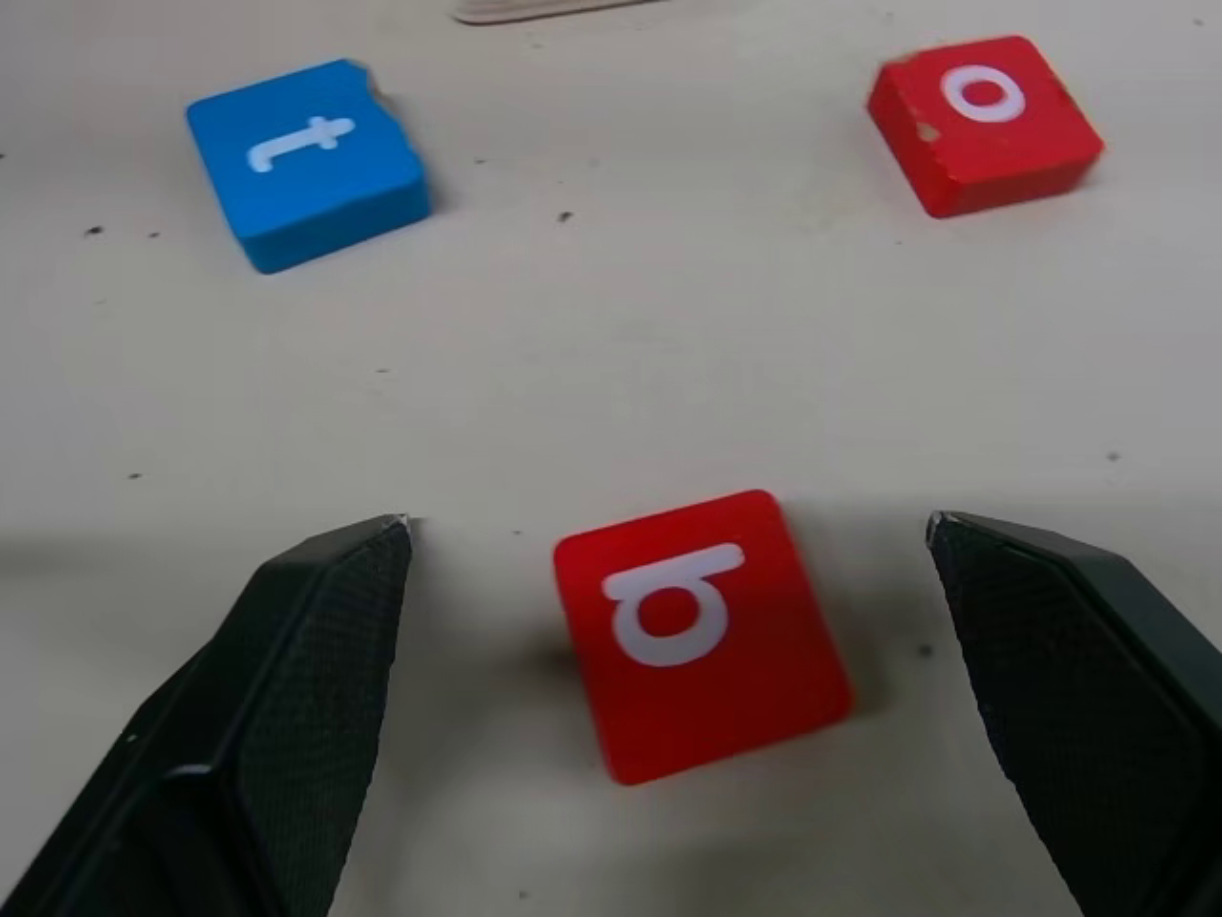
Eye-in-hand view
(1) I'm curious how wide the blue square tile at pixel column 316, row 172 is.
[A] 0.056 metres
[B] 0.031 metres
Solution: B
